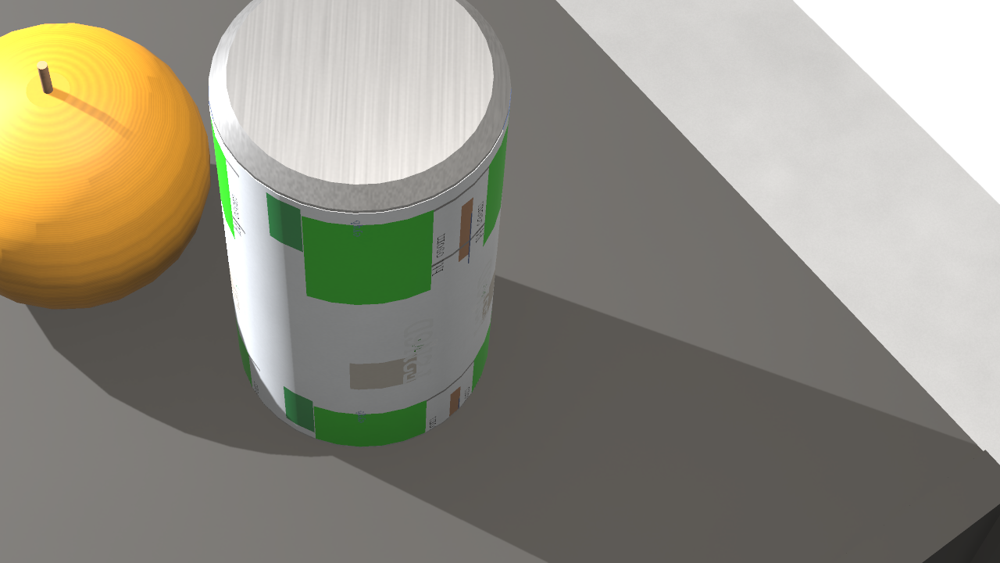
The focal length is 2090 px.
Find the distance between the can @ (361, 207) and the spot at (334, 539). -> approximately 12.1 cm
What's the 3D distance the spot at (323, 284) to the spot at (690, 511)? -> approximately 12.7 cm
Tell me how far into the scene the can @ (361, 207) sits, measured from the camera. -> approximately 44.1 cm
